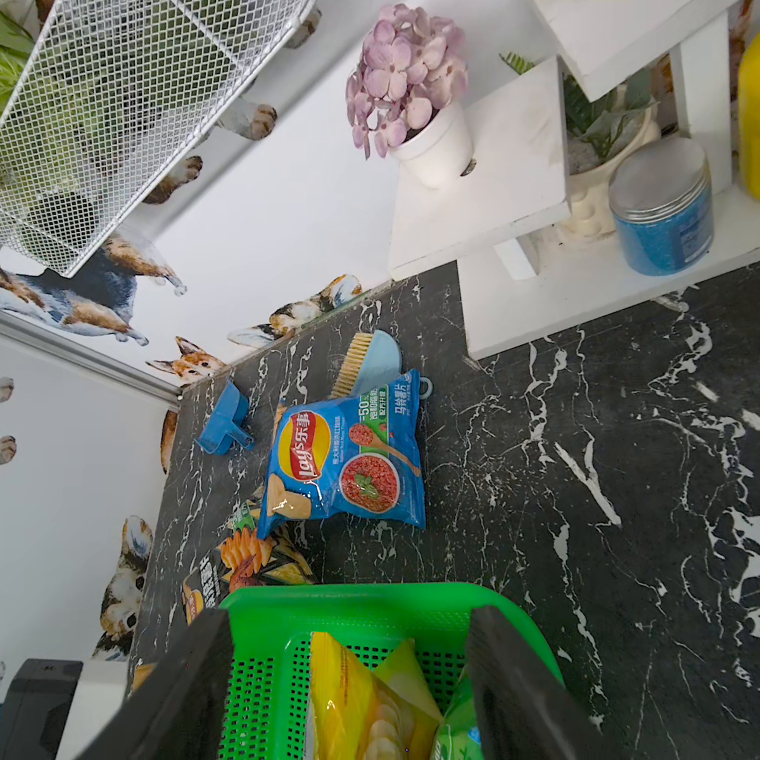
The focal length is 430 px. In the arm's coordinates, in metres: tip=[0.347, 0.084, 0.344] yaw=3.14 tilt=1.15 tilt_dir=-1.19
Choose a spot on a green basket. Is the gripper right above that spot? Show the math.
Green basket: pixel (370, 615)
Going straight down, the gripper lands at: (638, 652)
Gap right in the picture ≈ -0.196 m
Gap up in the picture ≈ 0.027 m
Picture right, in the arm's axes = (cos(yaw), sin(yaw)) = (cos(3.14), sin(3.14)) = (-1.000, 0.002)
Picture up, in the arm's axes = (-sin(yaw), cos(yaw)) = (-0.002, -1.000)
Move = gap right × picture right + gap up × picture up = -0.196 × (-1.000, 0.002) + 0.027 × (-0.002, -1.000) = (0.196, -0.027) m
Goal = tip + move = (0.347, 0.084) + (0.196, -0.027) = (0.543, 0.057) m
Length of the move = √(0.196² + (-0.027)²) = 0.198 m
Lined up (within 0.02 m)? 0.198 ≥ 0.02, so no
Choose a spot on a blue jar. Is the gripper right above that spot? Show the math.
Blue jar: pixel (661, 178)
Going straight down, the gripper lands at: (638, 652)
Gap right in the picture ≈ 0.120 m
Gap up in the picture ≈ 0.286 m
Picture right, in the arm's axes = (cos(yaw), sin(yaw)) = (cos(3.14), sin(3.14)) = (-1.000, 0.002)
Picture up, in the arm's axes = (-sin(yaw), cos(yaw)) = (-0.002, -1.000)
Move = gap right × picture right + gap up × picture up = 0.120 × (-1.000, 0.002) + 0.286 × (-0.002, -1.000) = (-0.121, -0.286) m
Goal = tip + move = (0.347, 0.084) + (-0.121, -0.286) = (0.226, -0.202) m
Length of the move = √((-0.121)² + (-0.286)²) = 0.311 m
Lined up (within 0.02 m)? 0.311 ≥ 0.02, so no
